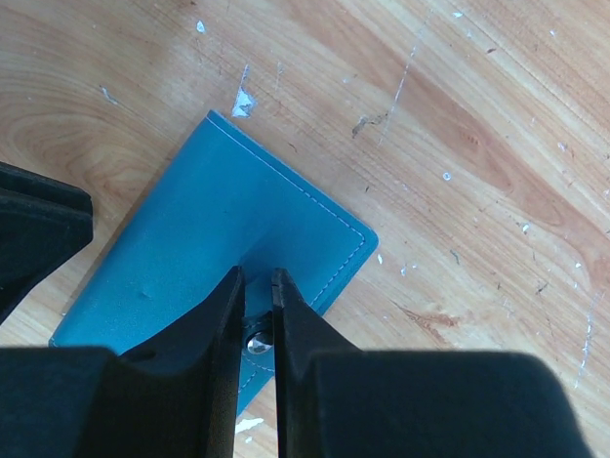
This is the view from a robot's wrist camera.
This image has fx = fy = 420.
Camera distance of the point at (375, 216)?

163 millimetres.

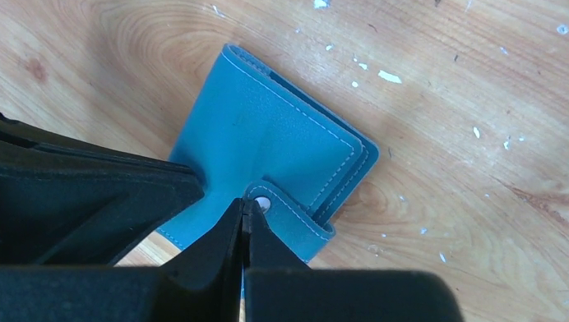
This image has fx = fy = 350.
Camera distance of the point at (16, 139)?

116 millimetres.

